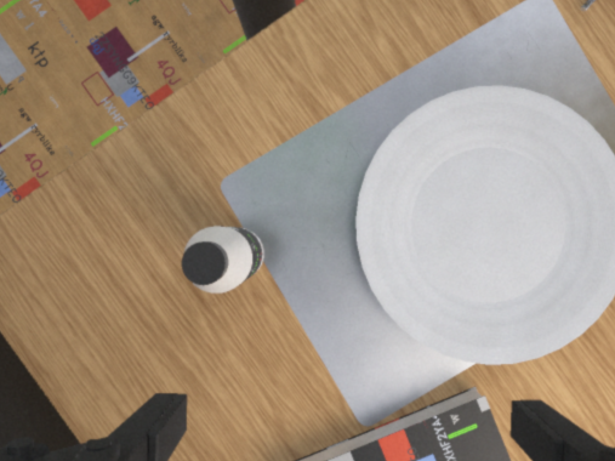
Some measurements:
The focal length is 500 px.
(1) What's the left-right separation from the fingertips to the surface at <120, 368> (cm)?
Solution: 20.1 cm to the left
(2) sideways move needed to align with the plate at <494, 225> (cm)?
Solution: 16.5 cm to the right
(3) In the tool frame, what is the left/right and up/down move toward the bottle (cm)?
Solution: 7.8 cm to the left and 2.3 cm up
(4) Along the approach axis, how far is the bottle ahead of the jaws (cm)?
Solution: 20.9 cm
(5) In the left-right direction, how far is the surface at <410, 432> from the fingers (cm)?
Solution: 7.8 cm to the right
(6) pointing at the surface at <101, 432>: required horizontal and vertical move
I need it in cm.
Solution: 21.9 cm to the left and 15.6 cm down
